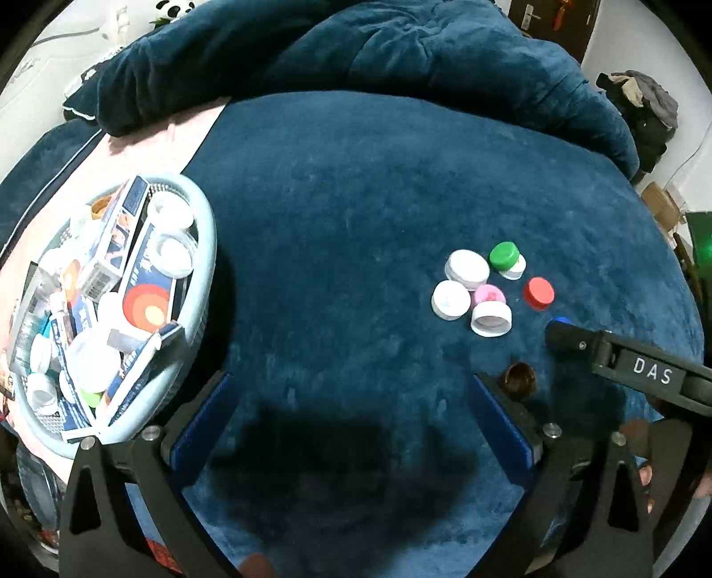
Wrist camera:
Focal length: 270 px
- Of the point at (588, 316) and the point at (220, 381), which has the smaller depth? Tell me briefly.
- The point at (220, 381).
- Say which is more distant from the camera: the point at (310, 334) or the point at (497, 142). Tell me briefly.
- The point at (497, 142).
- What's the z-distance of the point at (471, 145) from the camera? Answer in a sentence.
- The depth is 0.352 meters.
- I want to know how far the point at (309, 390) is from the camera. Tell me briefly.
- Depth: 0.176 meters.
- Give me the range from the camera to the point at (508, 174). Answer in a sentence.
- It's roughly 0.317 meters from the lens.
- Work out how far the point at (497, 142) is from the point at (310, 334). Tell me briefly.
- Just about 0.442 meters.
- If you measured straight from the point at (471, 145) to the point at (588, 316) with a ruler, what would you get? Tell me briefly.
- Somewhere around 0.302 meters.
